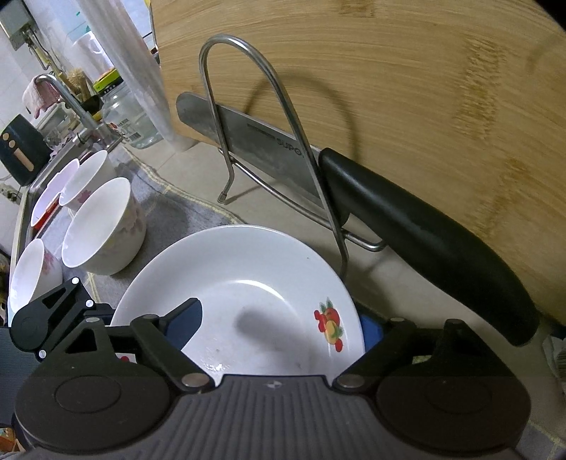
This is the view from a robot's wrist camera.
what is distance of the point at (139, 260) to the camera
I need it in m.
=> 0.241
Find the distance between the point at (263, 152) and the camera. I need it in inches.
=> 6.1
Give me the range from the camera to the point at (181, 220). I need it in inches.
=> 9.9
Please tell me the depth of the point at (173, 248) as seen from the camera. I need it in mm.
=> 190
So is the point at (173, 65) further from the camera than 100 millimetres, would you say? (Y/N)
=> Y.
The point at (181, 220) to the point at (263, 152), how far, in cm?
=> 13.3
